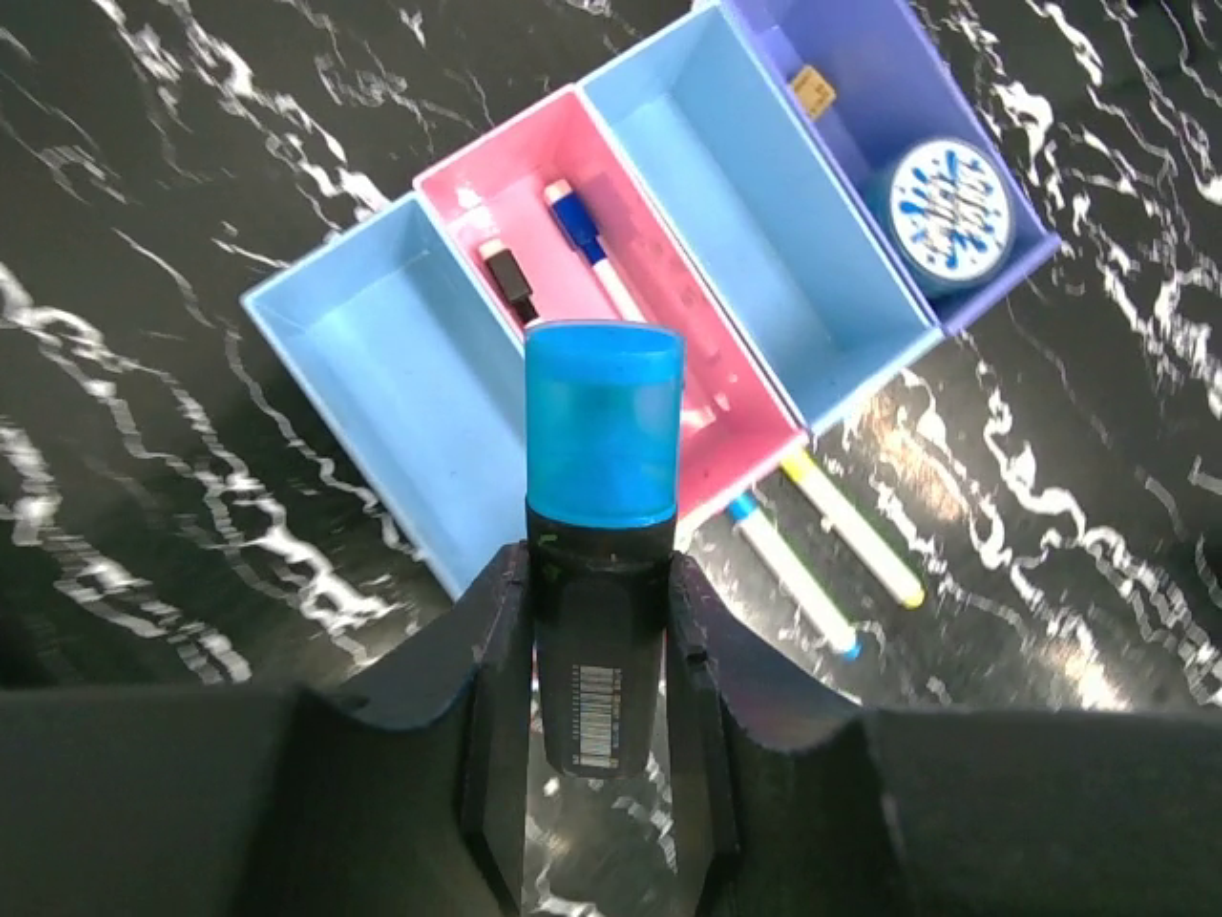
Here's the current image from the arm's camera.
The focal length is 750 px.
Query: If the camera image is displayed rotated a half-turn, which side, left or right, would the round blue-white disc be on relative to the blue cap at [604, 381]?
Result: Left.
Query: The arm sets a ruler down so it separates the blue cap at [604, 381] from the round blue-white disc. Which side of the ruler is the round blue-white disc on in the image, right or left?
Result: Right.
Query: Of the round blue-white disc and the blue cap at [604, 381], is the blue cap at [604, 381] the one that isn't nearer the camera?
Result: No.
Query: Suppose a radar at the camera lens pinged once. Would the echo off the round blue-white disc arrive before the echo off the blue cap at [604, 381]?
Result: No.
